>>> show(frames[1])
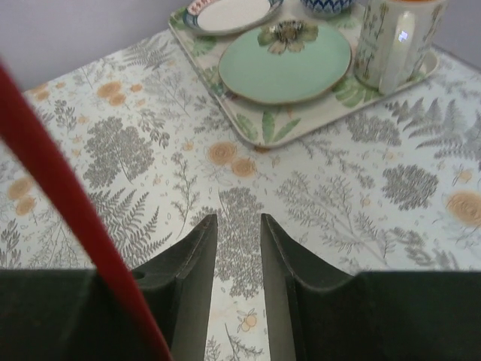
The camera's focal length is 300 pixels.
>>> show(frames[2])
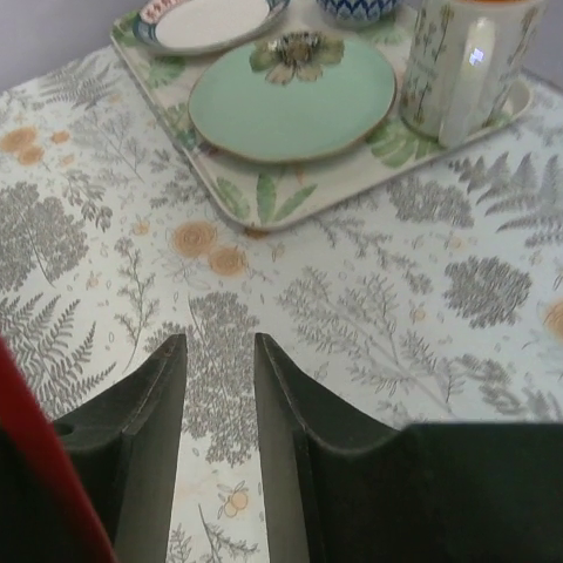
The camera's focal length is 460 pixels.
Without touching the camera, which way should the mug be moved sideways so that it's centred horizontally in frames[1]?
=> Left
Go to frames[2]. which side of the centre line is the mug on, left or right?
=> Right
